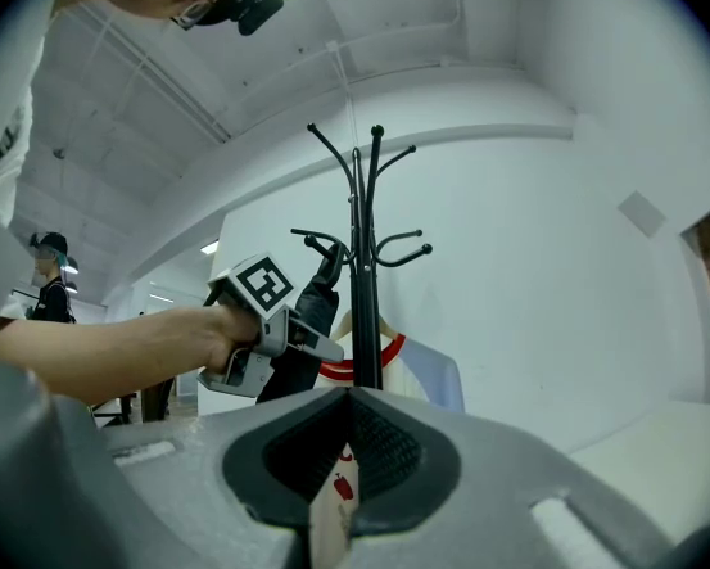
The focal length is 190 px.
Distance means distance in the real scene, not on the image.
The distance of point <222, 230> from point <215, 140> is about 6.0 ft.
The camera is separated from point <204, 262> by 9.9 ft.
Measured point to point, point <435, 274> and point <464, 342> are 0.8 ft apart.
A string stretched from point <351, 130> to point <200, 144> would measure 8.7 ft.
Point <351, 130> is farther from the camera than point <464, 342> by 1.7 ft.
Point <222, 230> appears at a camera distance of 4.1 ft.
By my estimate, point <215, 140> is 6.1 ft from the camera.
